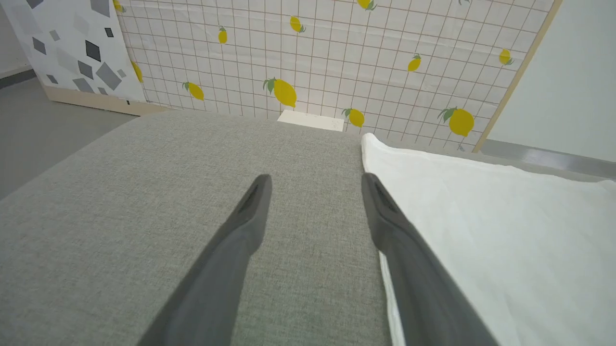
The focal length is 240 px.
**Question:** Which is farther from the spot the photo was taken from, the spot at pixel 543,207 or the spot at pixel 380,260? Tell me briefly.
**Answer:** Looks like the spot at pixel 543,207.

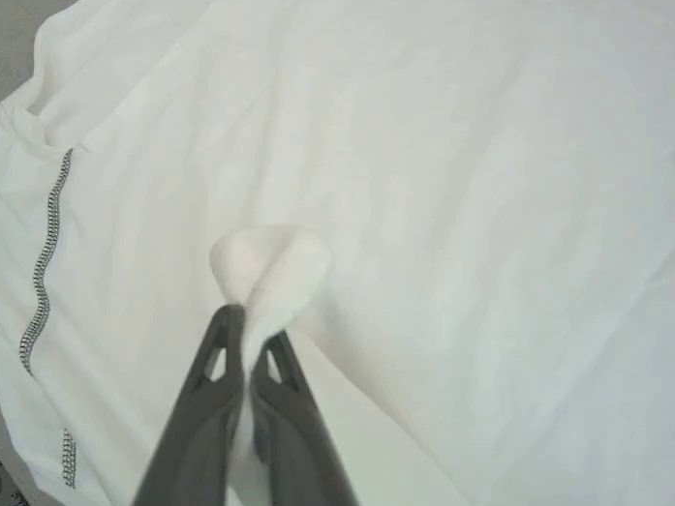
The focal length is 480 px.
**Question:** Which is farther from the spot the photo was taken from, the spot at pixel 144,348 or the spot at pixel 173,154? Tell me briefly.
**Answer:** Looks like the spot at pixel 173,154.

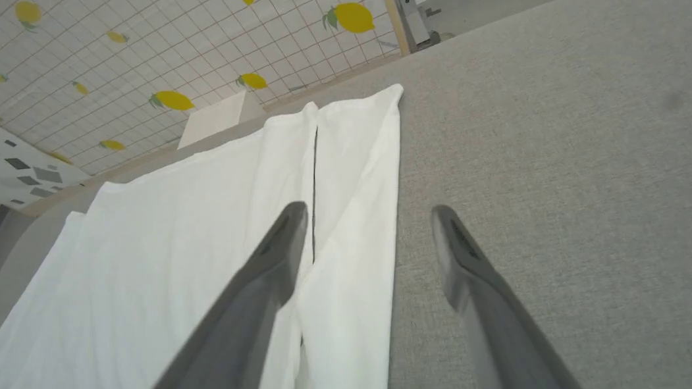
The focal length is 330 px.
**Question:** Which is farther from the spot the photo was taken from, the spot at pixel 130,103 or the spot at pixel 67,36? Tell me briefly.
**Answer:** Looks like the spot at pixel 130,103.

